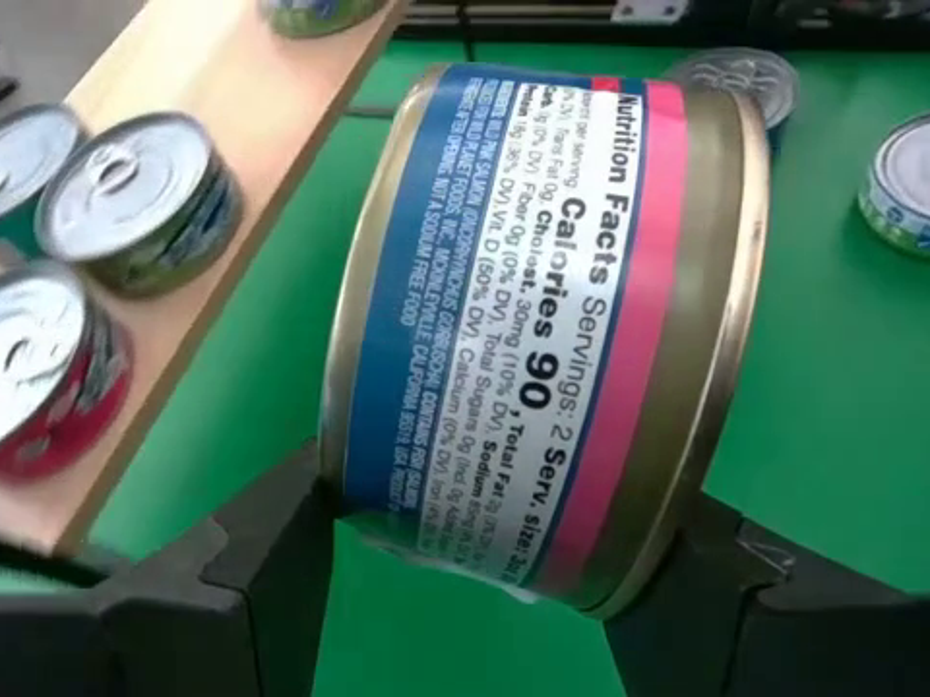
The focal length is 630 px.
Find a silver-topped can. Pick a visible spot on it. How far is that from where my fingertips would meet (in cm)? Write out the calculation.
Where the fingertips would meet: at (457, 464), depth ≈ 11.0 cm
Silver-topped can: at (142, 206), depth ≈ 26.2 cm
Forward = object depth - fingertip depth = 26.2 - 11.0 = 15.2 cm
Right of the fingertips ≈ -11.8 cm
Down from the fingertips ≈ -8.1 cm
Distance = √(forward² + right² + down²) = √(15.2² + (-11.8)² + (-8.1)²) = 20.9 cm
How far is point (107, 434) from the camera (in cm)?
24.5
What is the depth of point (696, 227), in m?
0.07
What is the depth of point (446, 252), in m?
0.07
